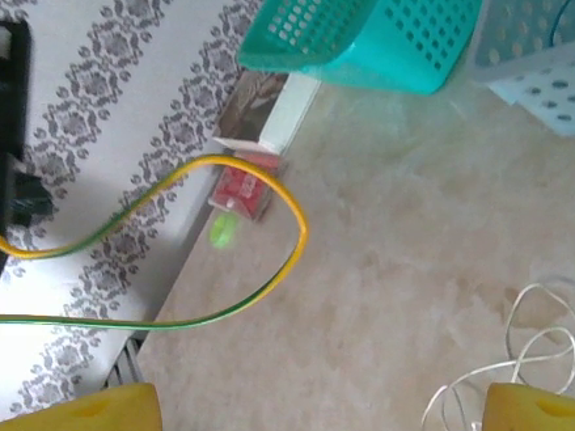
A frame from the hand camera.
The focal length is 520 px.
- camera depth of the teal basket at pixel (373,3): 0.34 meters
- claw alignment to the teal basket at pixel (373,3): Right: 0.04 meters / up: 0.05 meters
